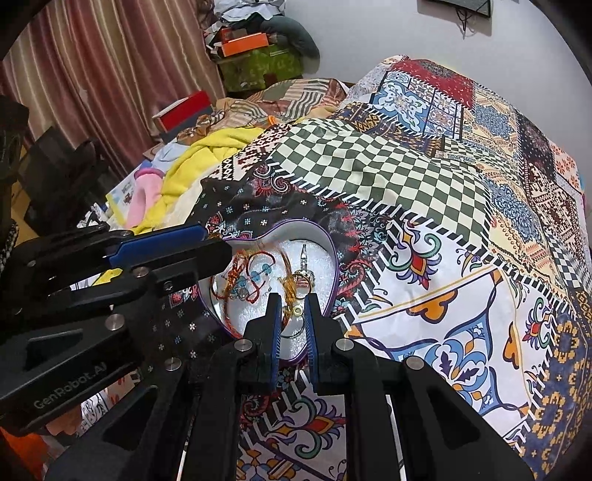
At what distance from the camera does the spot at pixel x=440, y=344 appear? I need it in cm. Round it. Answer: The camera is 13 cm from the spot at pixel x=440, y=344.
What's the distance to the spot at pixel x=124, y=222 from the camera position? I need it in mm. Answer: It's 578 mm away.
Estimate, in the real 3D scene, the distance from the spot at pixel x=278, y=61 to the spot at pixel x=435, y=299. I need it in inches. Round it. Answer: Close to 63 in.
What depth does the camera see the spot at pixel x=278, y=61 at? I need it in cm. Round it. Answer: 114 cm, roughly.
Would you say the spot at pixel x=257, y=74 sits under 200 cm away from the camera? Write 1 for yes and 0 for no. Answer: 1
